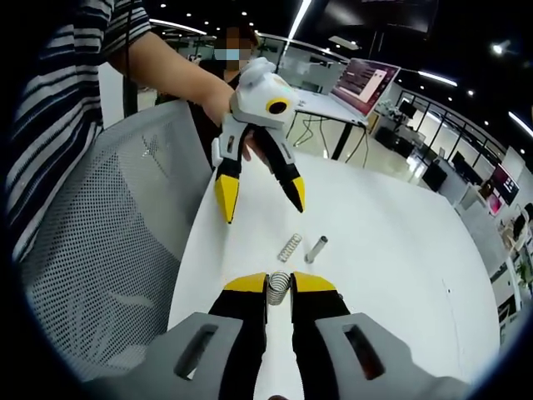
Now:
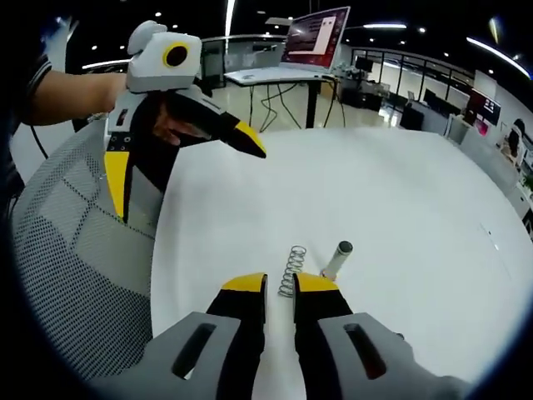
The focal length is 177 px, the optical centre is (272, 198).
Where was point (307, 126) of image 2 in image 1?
[333, 156]
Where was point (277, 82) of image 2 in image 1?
[321, 115]
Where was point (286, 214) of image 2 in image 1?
[296, 216]
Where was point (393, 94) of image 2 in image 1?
[426, 146]
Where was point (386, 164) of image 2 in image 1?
[381, 208]
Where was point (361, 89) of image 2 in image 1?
[398, 132]
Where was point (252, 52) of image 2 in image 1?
[308, 61]
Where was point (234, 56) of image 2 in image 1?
[290, 60]
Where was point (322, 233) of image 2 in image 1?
[315, 235]
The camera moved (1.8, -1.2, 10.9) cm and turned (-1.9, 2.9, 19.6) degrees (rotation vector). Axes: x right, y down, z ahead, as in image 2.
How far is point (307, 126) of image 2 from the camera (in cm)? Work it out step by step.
In image 1: (333, 156)
Lens distortion: too large to triangulate
Depth ≈ 70.6 cm
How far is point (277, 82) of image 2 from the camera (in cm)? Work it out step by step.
In image 1: (321, 115)
Lens distortion: too large to triangulate
Depth ≈ 36.4 cm
